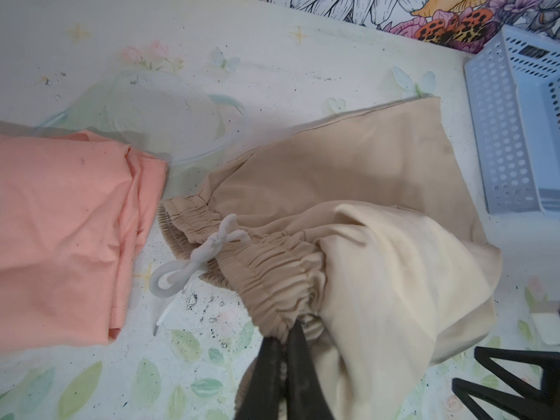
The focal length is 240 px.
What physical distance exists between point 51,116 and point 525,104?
0.888 m

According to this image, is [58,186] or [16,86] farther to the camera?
[16,86]

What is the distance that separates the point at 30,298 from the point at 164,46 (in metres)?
0.334

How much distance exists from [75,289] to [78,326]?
0.109 ft

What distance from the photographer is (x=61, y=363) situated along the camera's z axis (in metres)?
0.262

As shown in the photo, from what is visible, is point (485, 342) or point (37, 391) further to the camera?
point (485, 342)

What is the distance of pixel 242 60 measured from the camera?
373mm

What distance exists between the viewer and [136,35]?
0.340 meters

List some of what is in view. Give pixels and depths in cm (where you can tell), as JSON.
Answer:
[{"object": "white drawstring", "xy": [207, 247]}, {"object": "light blue perforated basket", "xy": [502, 127], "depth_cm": 41.8}, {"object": "salmon-peach T-shirt", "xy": [36, 236], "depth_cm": 25.6}]

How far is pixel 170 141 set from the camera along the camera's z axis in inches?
12.83

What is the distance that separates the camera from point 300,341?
8.2 cm

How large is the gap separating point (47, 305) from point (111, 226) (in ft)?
0.278

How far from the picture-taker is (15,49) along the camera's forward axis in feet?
0.985

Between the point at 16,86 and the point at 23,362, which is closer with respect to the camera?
the point at 23,362

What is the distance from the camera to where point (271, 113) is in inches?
14.54

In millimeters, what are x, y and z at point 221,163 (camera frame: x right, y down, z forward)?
(-84, -62, 337)

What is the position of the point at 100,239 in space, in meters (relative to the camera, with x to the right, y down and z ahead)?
(-0.193, 0.029, 0.258)

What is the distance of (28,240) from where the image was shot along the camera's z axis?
0.254m
